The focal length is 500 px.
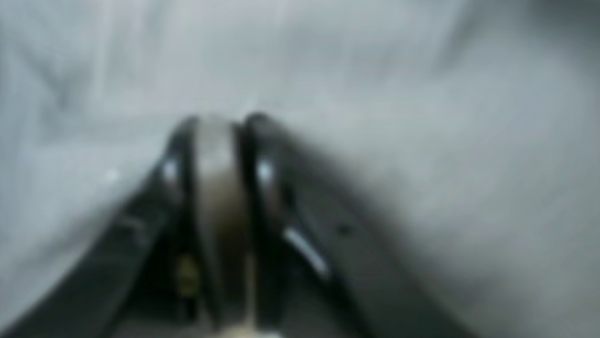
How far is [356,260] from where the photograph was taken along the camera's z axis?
0.249 feet

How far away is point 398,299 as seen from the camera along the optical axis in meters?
0.068

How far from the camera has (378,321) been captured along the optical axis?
0.209ft

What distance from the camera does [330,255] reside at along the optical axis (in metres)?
0.076

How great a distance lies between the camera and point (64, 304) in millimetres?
62

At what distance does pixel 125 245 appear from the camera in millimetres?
77

